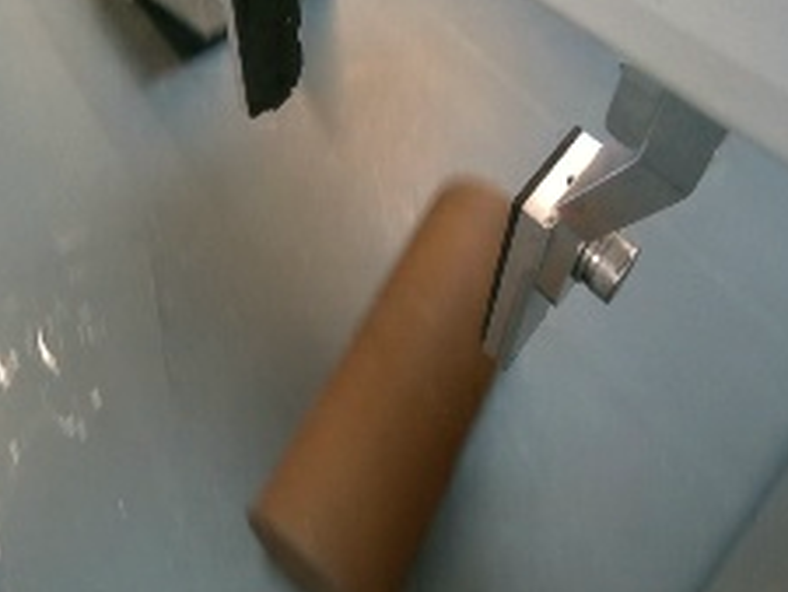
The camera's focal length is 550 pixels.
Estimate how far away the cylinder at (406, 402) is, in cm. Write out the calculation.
True span ~ 3.7 cm
Edge pixels: (338, 368), (466, 433)
Apparent span = sqrt((466 - 338)**2 + (433 - 368)**2) = 144 px
Distance from the camera = focal length * true span / apparent span = 550 * 3.7 / 144 = 14.1 cm
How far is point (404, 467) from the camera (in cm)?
13.5
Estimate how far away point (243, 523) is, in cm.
16.4
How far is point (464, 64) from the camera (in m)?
0.256
